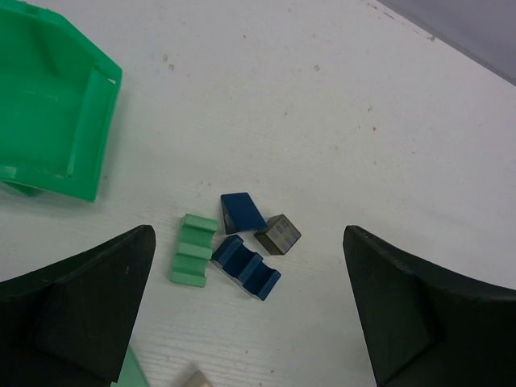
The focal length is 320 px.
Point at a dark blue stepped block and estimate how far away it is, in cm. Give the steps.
Location: (240, 262)
Opposite edges: (221, 244), (271, 289)
Apparent size = sqrt((271 - 221)^2 + (289 - 244)^2) = 67 px
True size ≈ 6.3 cm
Depth = focal length * true size / apparent size = 320 * 6.3 / 67 = 30.1 cm
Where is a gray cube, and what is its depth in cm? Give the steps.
Location: (280, 235)
Opposite edges: (265, 248), (291, 222)
Apparent size = sqrt((291 - 265)^2 + (248 - 222)^2) = 37 px
True size ≈ 3.7 cm
Depth = focal length * true size / apparent size = 320 * 3.7 / 37 = 32.0 cm
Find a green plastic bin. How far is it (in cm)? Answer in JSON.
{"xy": [60, 84], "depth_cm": 27.8}
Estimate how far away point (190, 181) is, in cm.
31.1
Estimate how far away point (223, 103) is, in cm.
34.0
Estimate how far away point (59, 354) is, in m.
0.081
